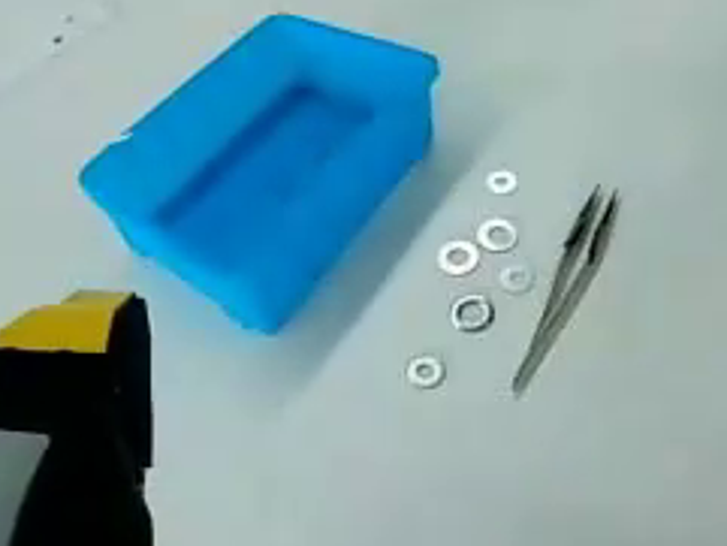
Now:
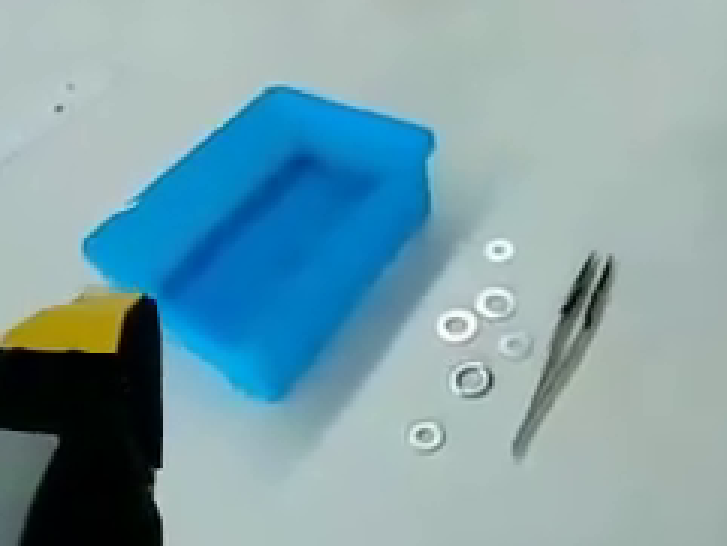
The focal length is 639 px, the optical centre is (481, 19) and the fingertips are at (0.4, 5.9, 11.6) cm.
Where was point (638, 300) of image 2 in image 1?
[642, 235]
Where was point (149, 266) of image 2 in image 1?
[144, 195]
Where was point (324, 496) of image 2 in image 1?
[319, 430]
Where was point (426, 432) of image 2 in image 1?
[426, 367]
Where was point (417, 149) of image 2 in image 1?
[420, 76]
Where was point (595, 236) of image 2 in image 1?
[600, 168]
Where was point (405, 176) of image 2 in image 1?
[408, 104]
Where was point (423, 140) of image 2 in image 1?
[427, 67]
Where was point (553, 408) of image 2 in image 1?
[554, 344]
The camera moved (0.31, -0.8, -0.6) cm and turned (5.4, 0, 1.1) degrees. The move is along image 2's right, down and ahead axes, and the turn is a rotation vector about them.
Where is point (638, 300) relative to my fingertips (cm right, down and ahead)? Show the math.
Match in image 1: (642, 235)
Lens distortion: too large to triangulate
Estimated depth ≈ 28.9 cm
Right of the camera ≈ 7.8 cm
Down from the camera ≈ 14.0 cm
From the fingertips = (right, down, depth) - fingertips = (7.8, 14.0, 28.9) - (0.4, 5.9, 11.6) = (7.4, 8.1, 17.3) cm
If I closed now, would that point be between the fingertips? no
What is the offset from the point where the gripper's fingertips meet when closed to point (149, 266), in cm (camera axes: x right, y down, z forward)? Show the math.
Match in image 1: (144, 195)
Lens distortion: too large to triangulate
Estimated depth ≈ 29.4 cm
Right of the camera ≈ -18.1 cm
Down from the camera ≈ 13.5 cm
From the fingertips = (right, down, depth) - fingertips = (-18.1, 13.5, 29.4) - (0.4, 5.9, 11.6) = (-18.5, 7.6, 17.8) cm
If I closed now, would that point be between the fingertips? no
